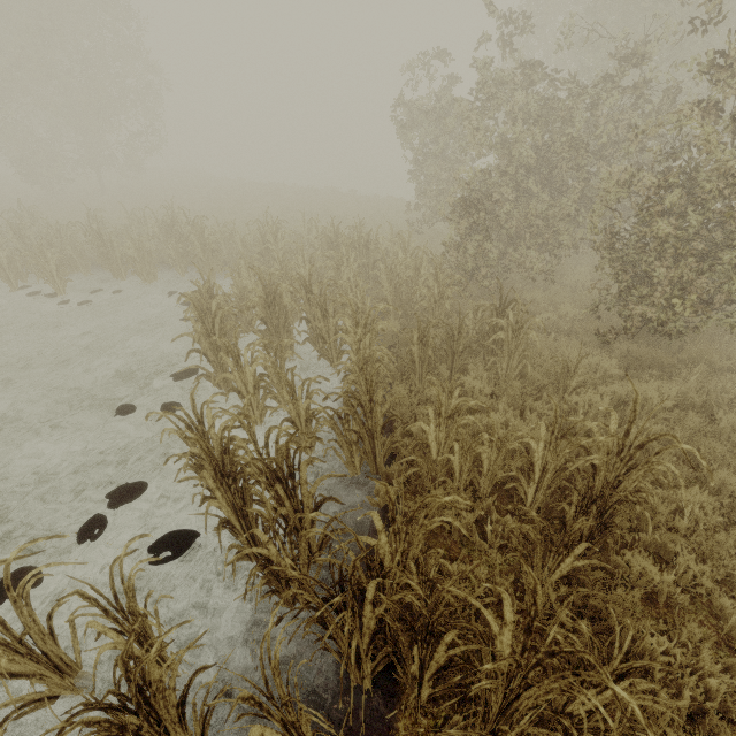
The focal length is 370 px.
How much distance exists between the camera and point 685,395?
612cm

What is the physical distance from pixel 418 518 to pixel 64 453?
5.79 m

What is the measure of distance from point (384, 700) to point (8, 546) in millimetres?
4987

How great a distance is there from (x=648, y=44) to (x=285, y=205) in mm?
17600

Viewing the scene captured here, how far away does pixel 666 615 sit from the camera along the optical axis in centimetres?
363

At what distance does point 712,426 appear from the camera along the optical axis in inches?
216

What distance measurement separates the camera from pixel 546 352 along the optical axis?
6742mm

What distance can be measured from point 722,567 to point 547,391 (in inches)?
121

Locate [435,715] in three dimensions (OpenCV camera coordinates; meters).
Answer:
(0.55, 2.87, 3.03)

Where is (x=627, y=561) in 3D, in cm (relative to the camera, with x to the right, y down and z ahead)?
(288, 215, 409)

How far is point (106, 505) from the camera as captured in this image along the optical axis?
515 centimetres

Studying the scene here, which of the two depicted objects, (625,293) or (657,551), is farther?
(625,293)

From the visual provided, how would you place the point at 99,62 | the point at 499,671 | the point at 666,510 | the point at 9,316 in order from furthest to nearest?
the point at 99,62 > the point at 9,316 > the point at 666,510 > the point at 499,671

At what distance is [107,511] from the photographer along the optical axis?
16.6 ft

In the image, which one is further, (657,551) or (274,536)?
(657,551)

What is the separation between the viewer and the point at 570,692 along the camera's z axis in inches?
81.3

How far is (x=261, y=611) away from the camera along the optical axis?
3.83 meters

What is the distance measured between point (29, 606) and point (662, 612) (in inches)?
223

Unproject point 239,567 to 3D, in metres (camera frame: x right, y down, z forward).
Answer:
(-1.49, 2.31, 4.27)

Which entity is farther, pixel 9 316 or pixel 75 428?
pixel 9 316

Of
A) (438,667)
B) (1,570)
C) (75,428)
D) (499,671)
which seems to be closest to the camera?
(499,671)

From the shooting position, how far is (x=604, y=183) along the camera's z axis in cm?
641
